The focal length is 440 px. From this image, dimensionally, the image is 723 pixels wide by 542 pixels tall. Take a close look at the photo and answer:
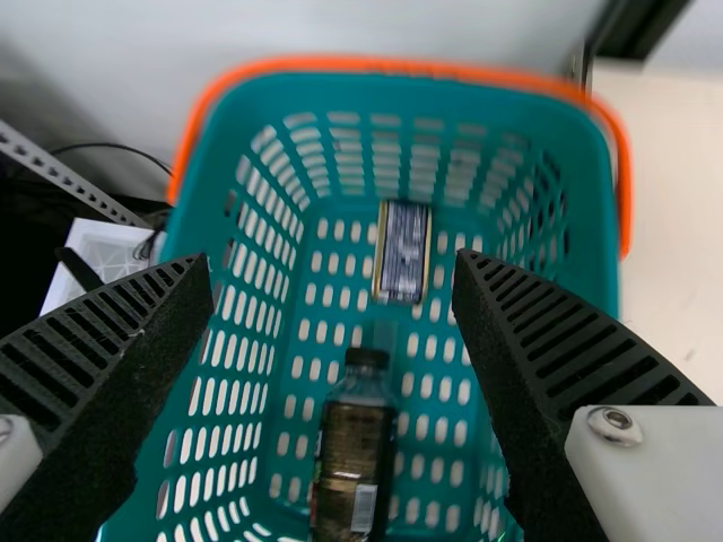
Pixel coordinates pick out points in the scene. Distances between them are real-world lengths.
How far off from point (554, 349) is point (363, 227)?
0.375 meters

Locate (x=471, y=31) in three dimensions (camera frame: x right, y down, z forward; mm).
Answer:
(107, -227, 426)

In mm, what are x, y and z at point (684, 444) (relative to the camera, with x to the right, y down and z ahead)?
(48, 27, 65)

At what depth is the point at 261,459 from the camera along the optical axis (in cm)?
39.6

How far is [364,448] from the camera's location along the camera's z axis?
12.54 inches

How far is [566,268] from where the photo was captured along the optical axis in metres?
0.294

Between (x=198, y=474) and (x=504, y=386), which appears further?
(x=198, y=474)

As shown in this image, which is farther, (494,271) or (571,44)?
(571,44)

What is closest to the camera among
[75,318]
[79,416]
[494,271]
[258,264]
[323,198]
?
[79,416]

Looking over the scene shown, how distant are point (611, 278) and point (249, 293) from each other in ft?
0.874

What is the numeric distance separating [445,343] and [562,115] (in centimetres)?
22.0

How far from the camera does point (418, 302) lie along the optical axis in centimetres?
41.9

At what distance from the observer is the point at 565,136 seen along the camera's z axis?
309 millimetres

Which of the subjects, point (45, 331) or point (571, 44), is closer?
point (45, 331)

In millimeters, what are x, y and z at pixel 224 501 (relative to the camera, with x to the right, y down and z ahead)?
(-108, 187, 344)

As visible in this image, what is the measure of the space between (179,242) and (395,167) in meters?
0.210

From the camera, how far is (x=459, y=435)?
0.394 meters

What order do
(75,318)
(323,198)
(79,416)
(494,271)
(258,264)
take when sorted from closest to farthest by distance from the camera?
(79,416) < (75,318) < (494,271) < (258,264) < (323,198)

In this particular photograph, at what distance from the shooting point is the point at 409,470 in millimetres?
389

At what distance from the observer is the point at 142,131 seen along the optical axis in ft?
2.245

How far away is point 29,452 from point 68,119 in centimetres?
79.8

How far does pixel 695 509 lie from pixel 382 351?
0.316 metres

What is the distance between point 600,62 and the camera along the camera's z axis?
386 millimetres
